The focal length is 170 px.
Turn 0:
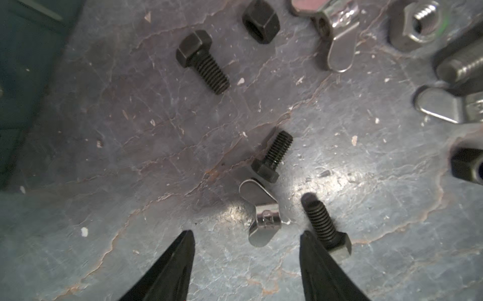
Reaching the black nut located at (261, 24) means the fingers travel 1.1 centimetres right, 10.2 centimetres up and 5.1 centimetres forward.
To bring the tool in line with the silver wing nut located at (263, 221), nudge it right.
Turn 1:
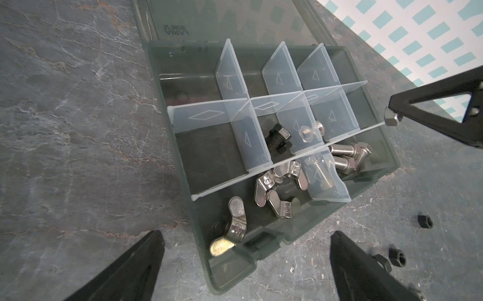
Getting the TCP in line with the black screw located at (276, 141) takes 4.2 centimetres right and 0.1 centimetres up.
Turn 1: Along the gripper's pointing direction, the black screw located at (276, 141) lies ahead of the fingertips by 12.3 centimetres.
